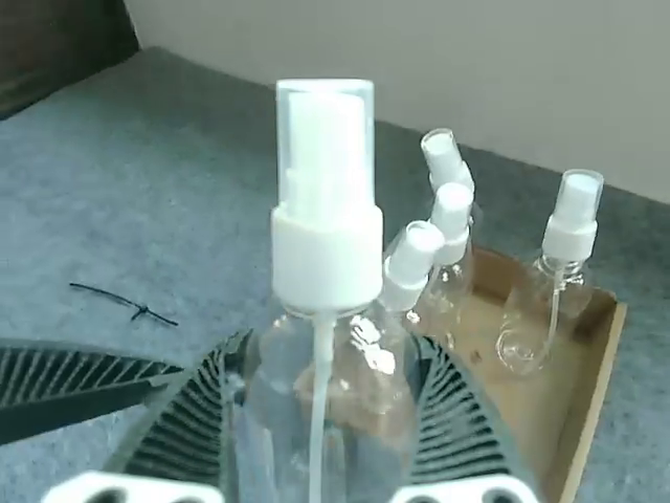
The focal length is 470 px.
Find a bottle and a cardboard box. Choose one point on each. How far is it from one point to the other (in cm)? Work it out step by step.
Bottle: pixel (552, 290), depth ~ 25.2 cm
Cardboard box: pixel (550, 409), depth ~ 29.1 cm
Offset across the image ~ 7.7 cm
Depth offset = 29.1 - 25.2 = 3.9 cm
Total distance = sqrt(offset across the image**2 + depth offset**2) = sqrt(7.7**2 + 3.9**2) = 8.6 cm
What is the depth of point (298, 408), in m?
0.10
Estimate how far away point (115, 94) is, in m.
0.58
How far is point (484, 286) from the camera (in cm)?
34.7
